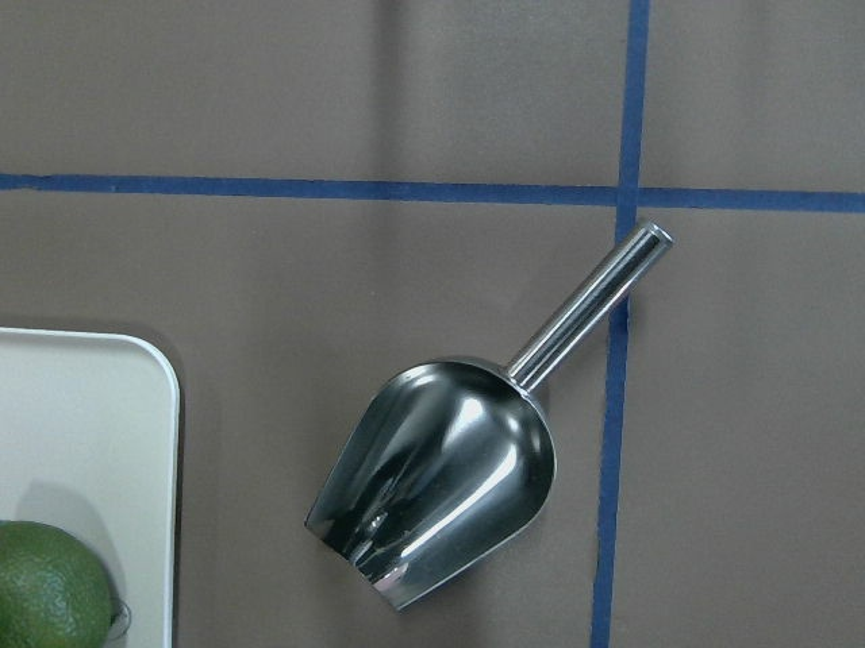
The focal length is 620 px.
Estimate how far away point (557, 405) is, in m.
0.337
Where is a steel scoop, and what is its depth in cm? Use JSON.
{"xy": [442, 471], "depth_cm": 31.7}
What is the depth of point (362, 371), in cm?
34.9
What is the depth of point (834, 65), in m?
0.313
